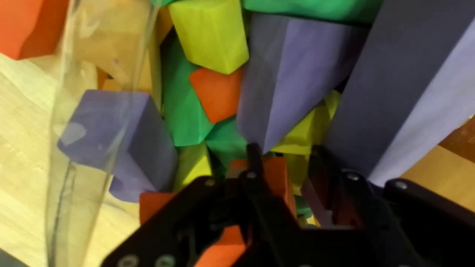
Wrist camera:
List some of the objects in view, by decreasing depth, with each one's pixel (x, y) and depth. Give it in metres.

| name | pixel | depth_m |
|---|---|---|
| orange foam block | [29, 28] | 0.190 |
| green foam block | [224, 141] | 0.176 |
| green foam block | [187, 124] | 0.173 |
| yellow foam block | [310, 131] | 0.163 |
| orange foam block | [218, 93] | 0.161 |
| purple foam block | [293, 63] | 0.136 |
| purple foam block | [410, 85] | 0.105 |

